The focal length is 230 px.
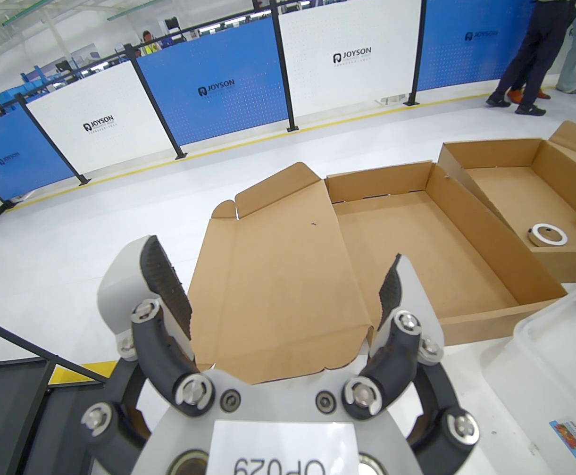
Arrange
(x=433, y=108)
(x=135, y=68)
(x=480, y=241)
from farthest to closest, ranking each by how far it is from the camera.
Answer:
(x=433, y=108) > (x=135, y=68) > (x=480, y=241)

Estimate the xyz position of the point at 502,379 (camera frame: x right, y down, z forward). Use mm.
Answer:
(227, 150, 225)

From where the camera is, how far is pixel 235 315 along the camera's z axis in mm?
316

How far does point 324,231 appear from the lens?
1.163 ft

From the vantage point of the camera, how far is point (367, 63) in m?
2.38

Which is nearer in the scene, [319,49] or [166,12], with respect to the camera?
[319,49]

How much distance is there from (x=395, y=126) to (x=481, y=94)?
1366mm

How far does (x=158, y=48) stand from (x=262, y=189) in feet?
9.17

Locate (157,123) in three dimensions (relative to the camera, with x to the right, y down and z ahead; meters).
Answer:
(-1.547, -1.357, 2.560)

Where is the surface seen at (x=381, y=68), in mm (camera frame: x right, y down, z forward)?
(1008, -1812, 2427)

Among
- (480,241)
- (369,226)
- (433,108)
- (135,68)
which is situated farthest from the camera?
(433,108)

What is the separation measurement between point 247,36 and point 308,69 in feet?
2.24

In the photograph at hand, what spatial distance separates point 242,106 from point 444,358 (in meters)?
2.97

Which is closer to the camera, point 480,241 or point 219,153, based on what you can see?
point 480,241

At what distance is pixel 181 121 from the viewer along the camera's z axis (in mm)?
2604

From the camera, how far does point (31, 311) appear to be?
4.263 ft

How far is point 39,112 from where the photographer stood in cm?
216.0

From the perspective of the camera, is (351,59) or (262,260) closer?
(262,260)

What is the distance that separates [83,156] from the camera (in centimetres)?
259.2

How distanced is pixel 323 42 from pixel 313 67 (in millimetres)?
229

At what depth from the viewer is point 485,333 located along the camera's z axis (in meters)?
0.25

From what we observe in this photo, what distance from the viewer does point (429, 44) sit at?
228.5 centimetres

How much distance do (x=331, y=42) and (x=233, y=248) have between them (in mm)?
2723
